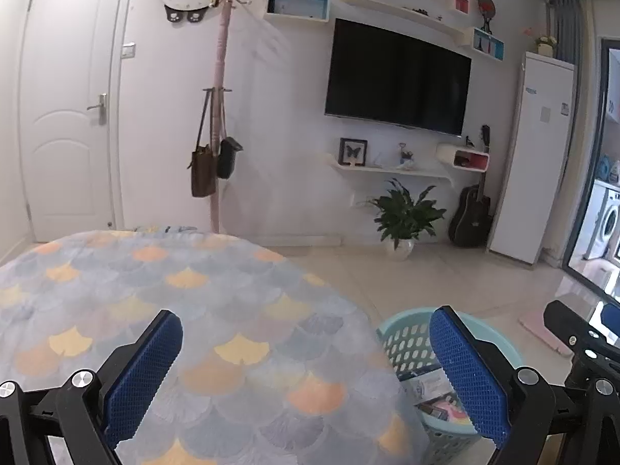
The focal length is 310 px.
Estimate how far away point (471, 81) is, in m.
1.99
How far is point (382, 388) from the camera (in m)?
0.28
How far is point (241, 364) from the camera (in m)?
0.28
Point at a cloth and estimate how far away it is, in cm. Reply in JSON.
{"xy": [279, 434], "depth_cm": 21.6}
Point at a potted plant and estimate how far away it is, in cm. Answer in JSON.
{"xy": [404, 218], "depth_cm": 190.9}
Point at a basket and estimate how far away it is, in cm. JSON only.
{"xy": [404, 335], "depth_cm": 50.5}
